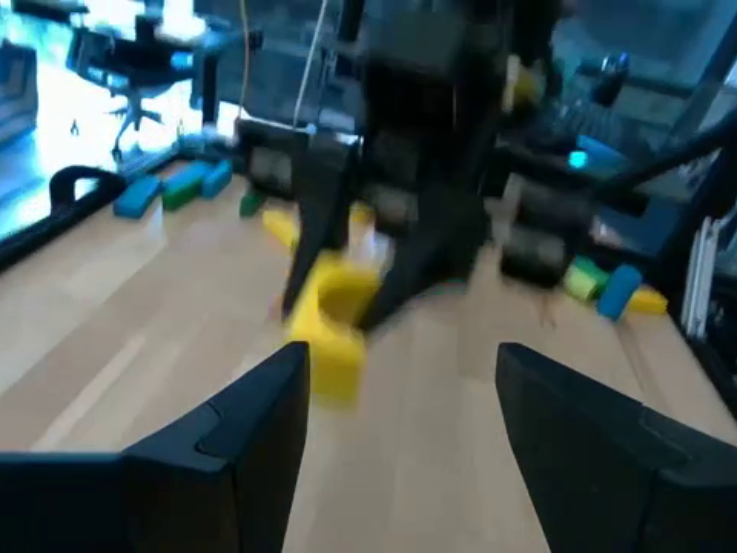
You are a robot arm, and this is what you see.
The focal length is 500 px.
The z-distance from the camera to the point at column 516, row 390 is 9.6 centimeters.
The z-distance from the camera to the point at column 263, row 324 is 45.1 centimeters.
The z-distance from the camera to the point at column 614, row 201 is 90.3 centimeters.
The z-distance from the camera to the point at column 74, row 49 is 248.2 centimeters.
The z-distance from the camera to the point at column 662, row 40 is 287.3 centimeters.
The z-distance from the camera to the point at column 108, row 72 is 250.3 centimeters.
